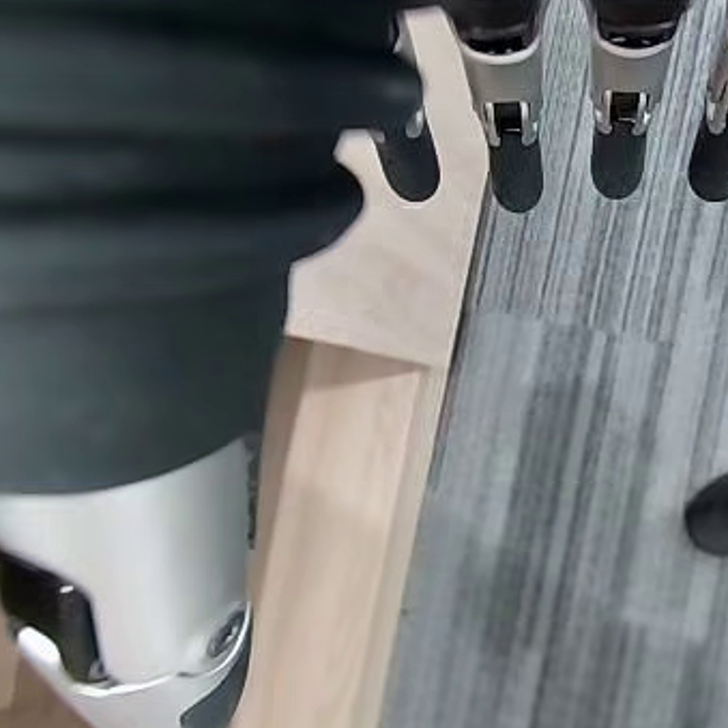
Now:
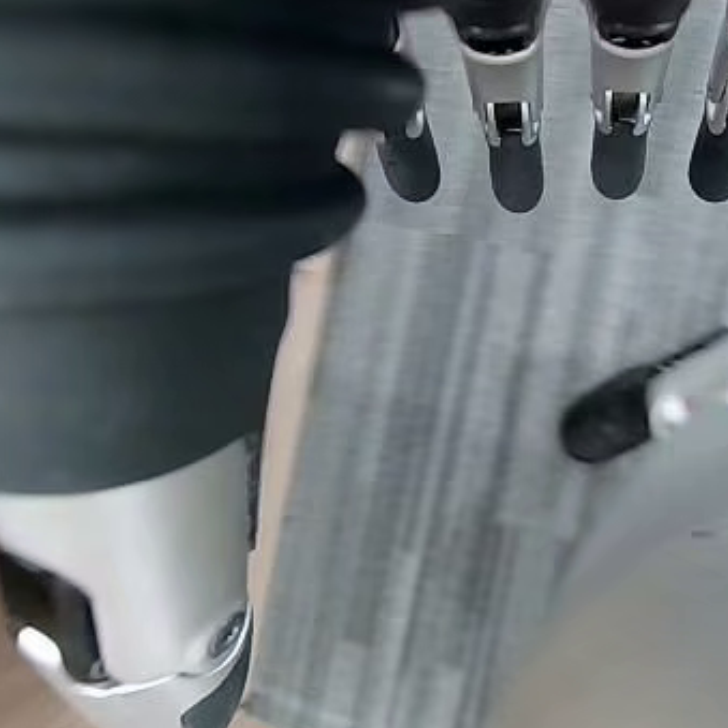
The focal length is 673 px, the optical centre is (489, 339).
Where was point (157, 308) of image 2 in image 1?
on the gripper
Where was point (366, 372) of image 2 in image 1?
[482, 462]
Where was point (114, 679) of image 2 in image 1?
on the gripper
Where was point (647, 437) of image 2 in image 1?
out of view
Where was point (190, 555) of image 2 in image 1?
on the gripper
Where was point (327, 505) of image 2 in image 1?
[444, 598]
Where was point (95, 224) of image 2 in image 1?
on the gripper
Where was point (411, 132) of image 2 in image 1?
on the gripper
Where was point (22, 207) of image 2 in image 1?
on the gripper
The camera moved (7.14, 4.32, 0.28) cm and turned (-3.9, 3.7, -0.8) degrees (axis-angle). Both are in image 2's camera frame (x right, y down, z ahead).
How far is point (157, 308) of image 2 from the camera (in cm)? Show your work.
Same point in image 1: it moves with the camera, so can't triangulate
Depth ~ 5.5 cm
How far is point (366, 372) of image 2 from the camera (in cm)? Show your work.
Same point in image 1: (482, 462)
Lens distortion: small
With the camera's turn undone = (482, 462) rotated by (3.9, -3.7, 0.8) degrees = (437, 415)
Shift in x = 437 - 366 = 71 px
Pixels from centre = 437 - 489 = -52 px
Depth = (focal length * move right - pixels from centre * move ahead) / shift = (673 * 7.14 - (-52) * 0.28) / 71 = (4805.22 - (-14.56)) / 71 = 4819.78 / 71 = 67.9 cm
